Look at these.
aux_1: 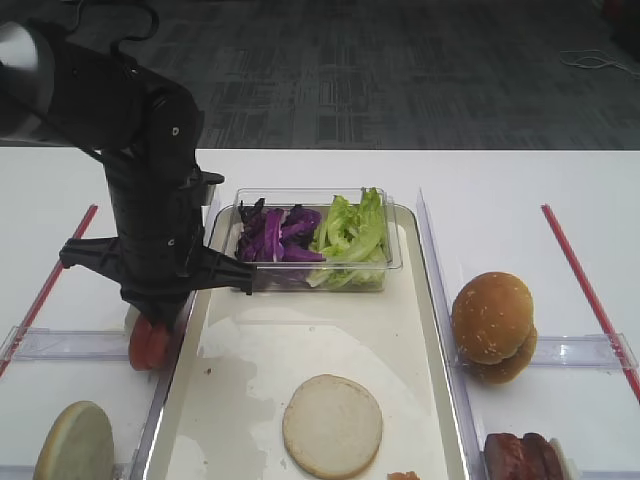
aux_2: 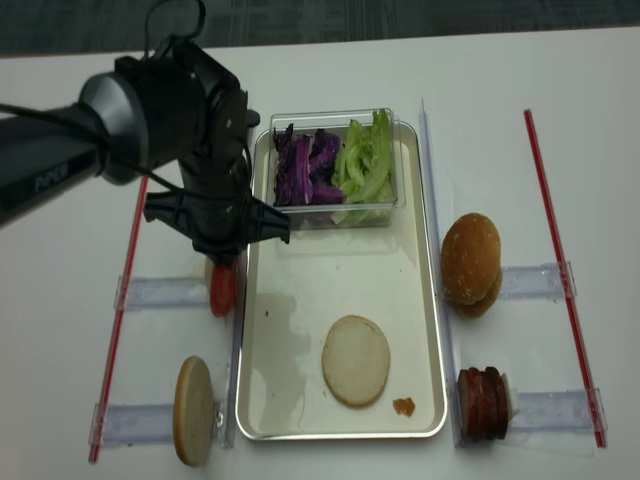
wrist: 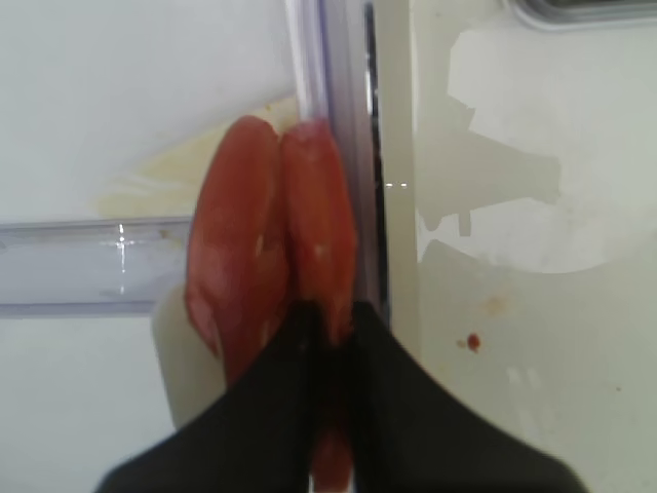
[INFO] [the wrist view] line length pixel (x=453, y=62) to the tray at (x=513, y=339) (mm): 89
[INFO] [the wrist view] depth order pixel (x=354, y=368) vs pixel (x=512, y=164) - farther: pixel (x=512, y=164)
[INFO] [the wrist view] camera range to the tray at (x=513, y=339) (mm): 163
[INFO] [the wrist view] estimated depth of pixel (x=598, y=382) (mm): 164
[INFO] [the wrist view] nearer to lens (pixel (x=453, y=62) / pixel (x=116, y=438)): pixel (x=453, y=62)
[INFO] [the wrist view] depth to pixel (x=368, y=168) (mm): 150
